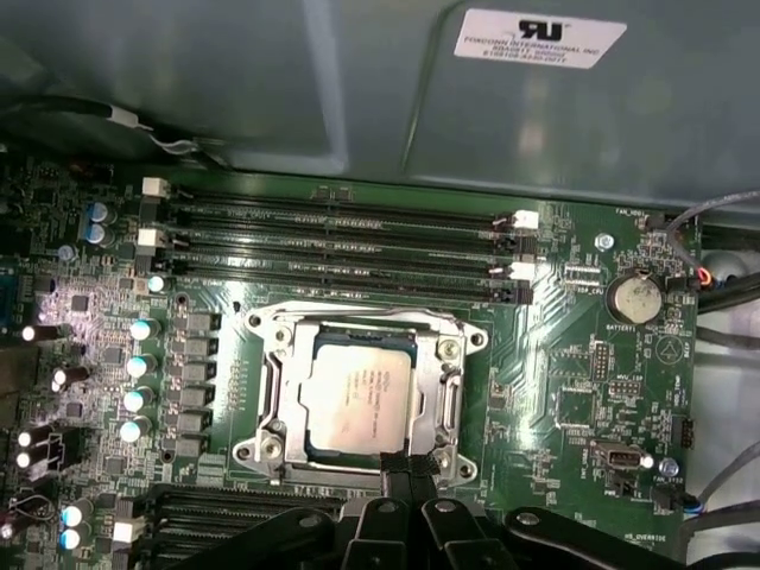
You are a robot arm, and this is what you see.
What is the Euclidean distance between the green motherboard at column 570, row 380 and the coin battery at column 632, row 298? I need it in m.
Approximately 0.043m.
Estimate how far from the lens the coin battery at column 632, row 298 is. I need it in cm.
Approximately 19.7cm.
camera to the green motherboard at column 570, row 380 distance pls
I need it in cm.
Approximately 20.1cm.
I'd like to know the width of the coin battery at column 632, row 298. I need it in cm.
Approximately 2.4cm.
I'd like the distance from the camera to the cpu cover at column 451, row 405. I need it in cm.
Approximately 19.3cm.
